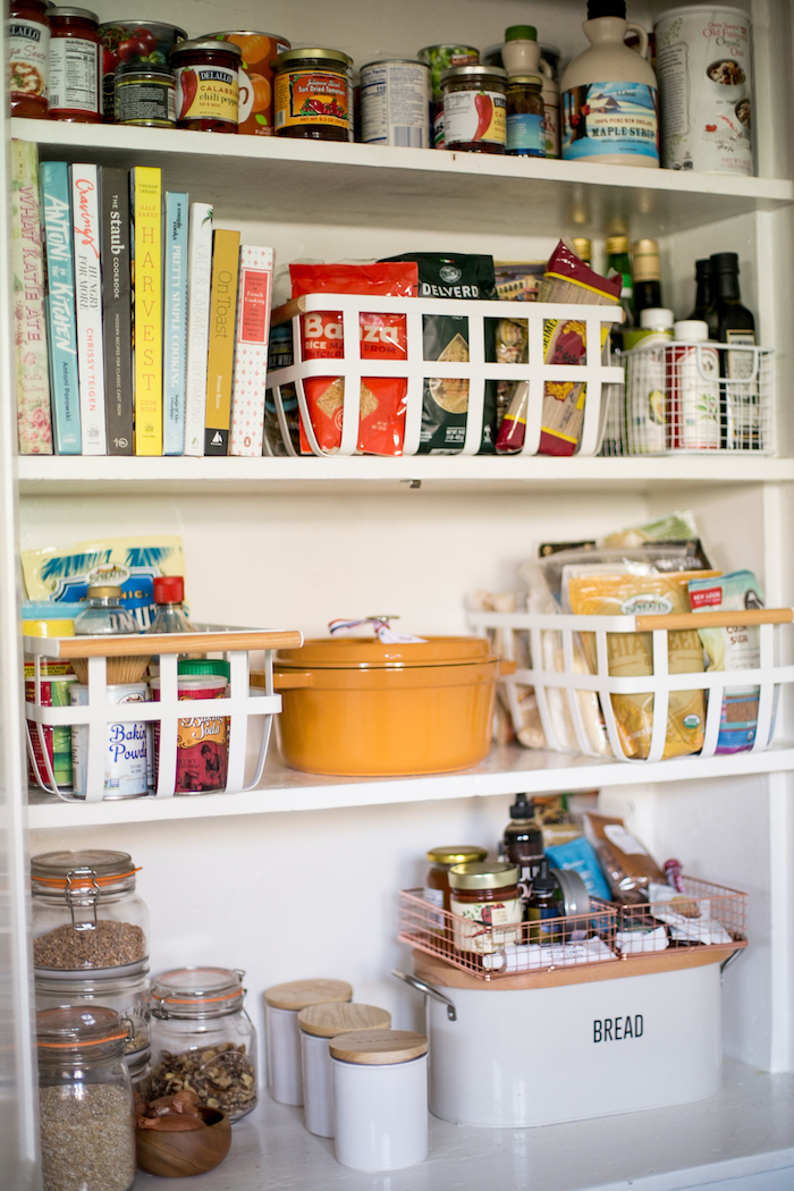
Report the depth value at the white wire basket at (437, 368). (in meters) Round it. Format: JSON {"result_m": 1.7}
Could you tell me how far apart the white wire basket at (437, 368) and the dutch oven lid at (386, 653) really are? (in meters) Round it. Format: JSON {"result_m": 0.3}
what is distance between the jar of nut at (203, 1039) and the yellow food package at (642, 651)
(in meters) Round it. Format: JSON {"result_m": 0.6}
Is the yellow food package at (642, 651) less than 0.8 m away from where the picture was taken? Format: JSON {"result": false}
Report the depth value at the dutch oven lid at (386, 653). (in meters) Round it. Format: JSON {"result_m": 1.7}
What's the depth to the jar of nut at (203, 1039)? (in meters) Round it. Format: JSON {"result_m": 1.8}
